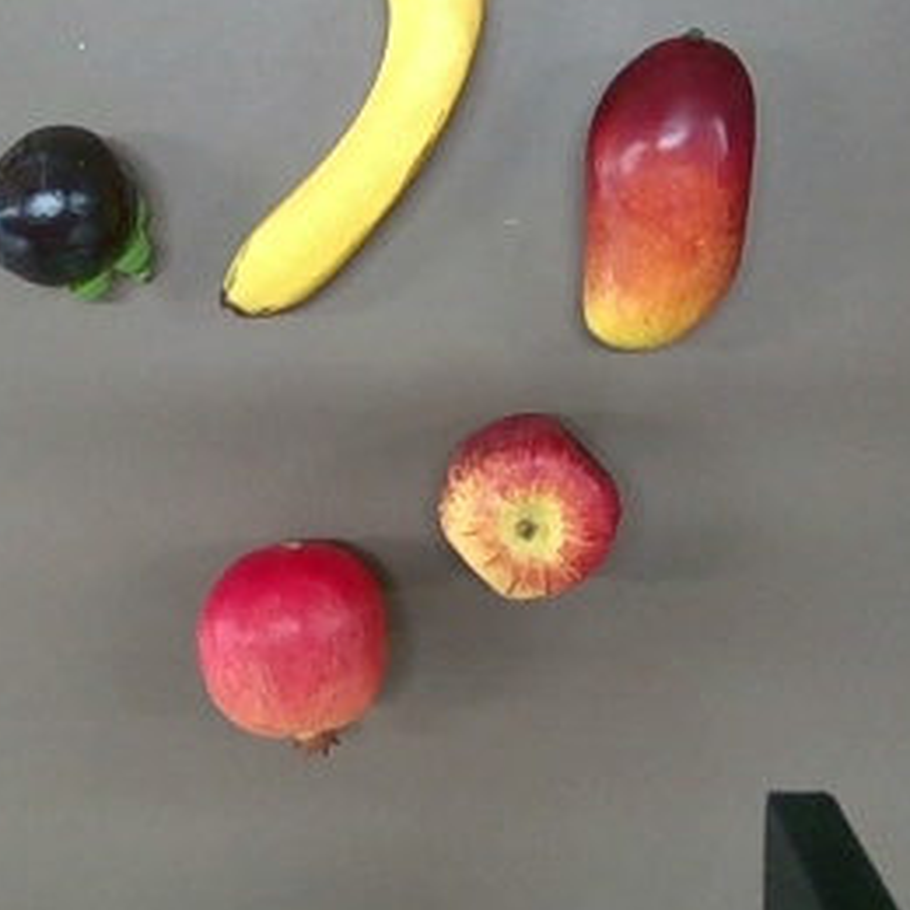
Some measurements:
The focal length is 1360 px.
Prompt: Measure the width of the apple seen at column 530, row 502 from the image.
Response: Roughly 2.7 inches.

